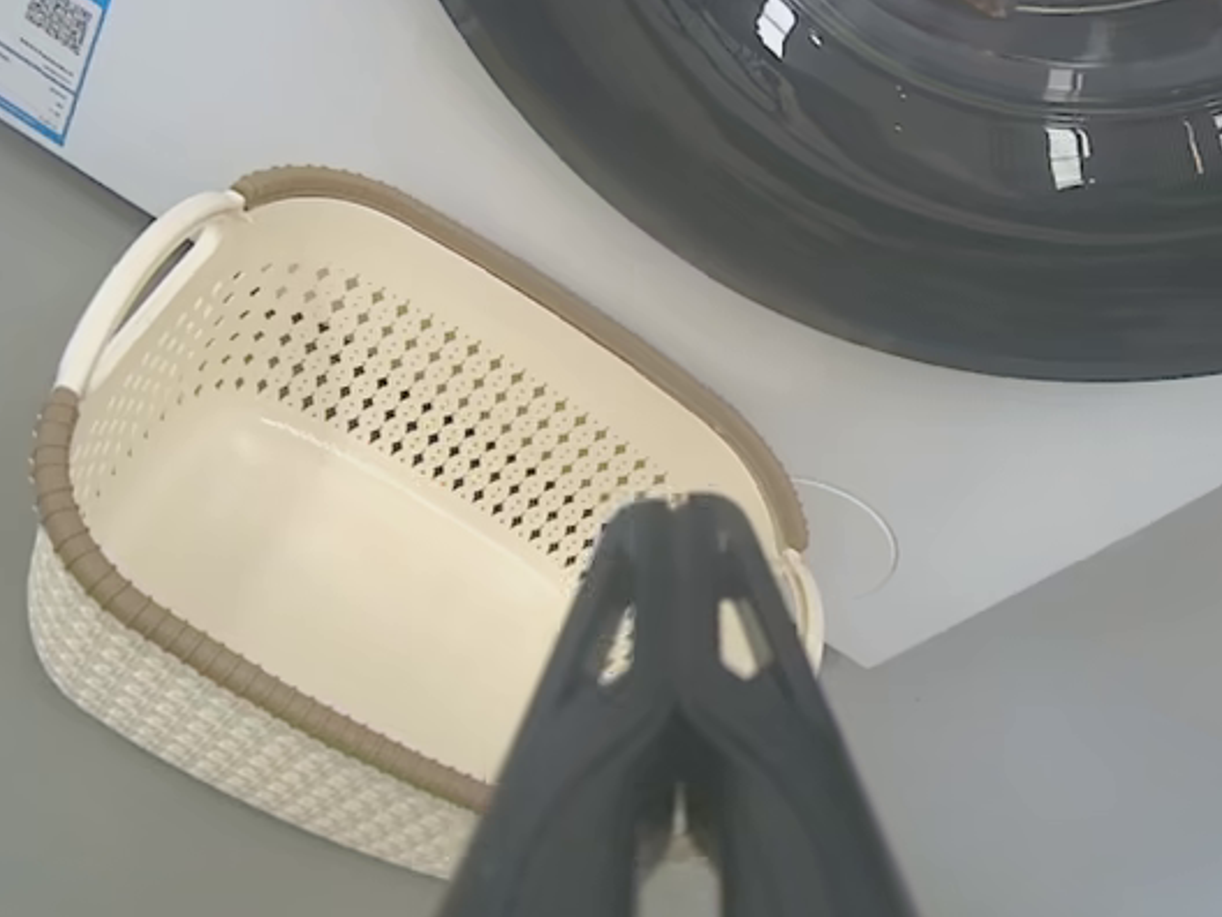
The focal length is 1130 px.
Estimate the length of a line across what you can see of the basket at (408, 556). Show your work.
Actual size ≈ 23.9 cm
Edges: (259, 806), (566, 294)
Apparent size = √((566 - 259)² + (806 - 294)²) = 597 px
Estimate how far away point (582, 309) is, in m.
0.518
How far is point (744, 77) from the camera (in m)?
0.402
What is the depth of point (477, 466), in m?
0.568
